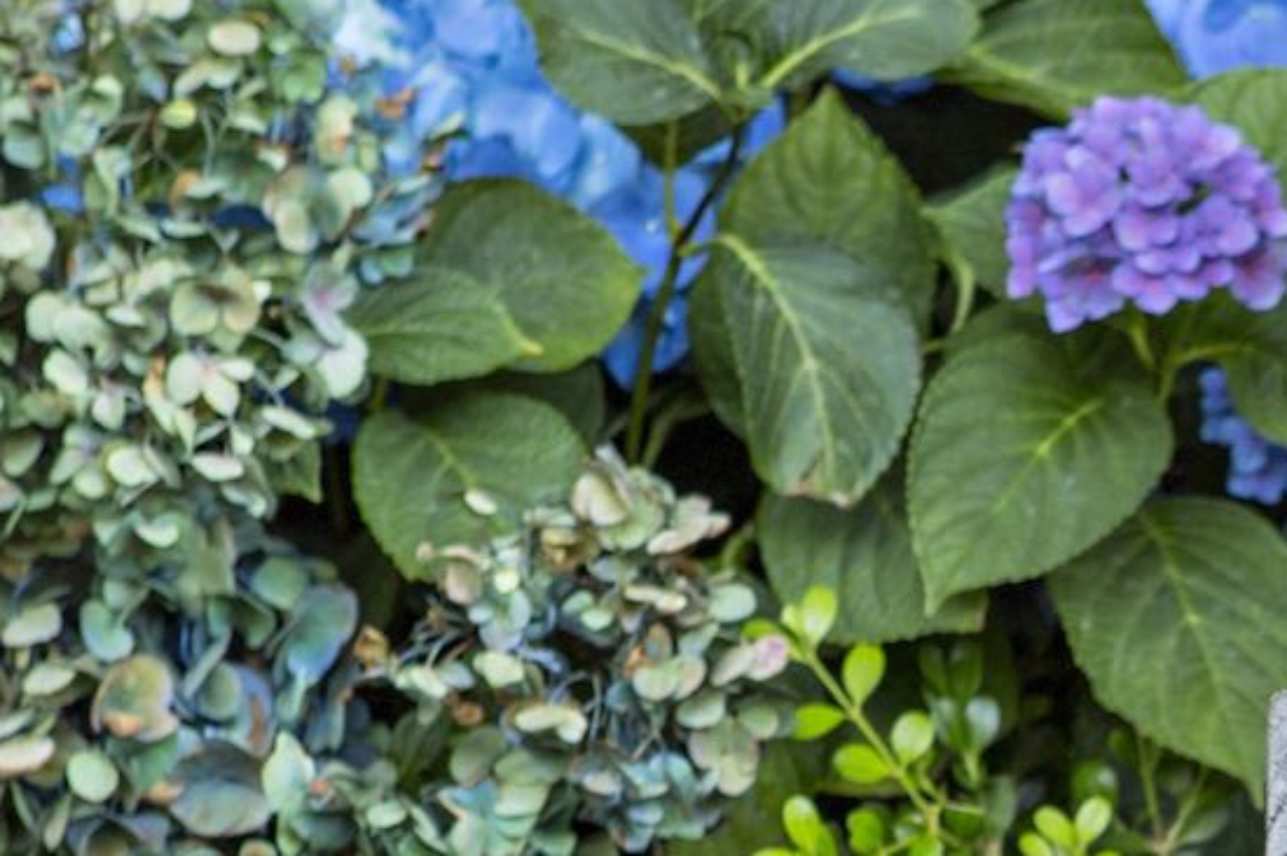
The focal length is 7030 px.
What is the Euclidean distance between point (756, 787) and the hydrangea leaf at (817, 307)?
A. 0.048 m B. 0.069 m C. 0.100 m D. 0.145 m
D
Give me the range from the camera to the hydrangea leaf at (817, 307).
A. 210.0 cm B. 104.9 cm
A
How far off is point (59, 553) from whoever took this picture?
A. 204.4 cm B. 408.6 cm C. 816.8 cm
A
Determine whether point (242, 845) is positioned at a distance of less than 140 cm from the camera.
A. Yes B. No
B
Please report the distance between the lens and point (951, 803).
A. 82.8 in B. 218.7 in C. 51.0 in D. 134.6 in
A
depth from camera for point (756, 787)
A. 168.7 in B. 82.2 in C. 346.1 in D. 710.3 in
B
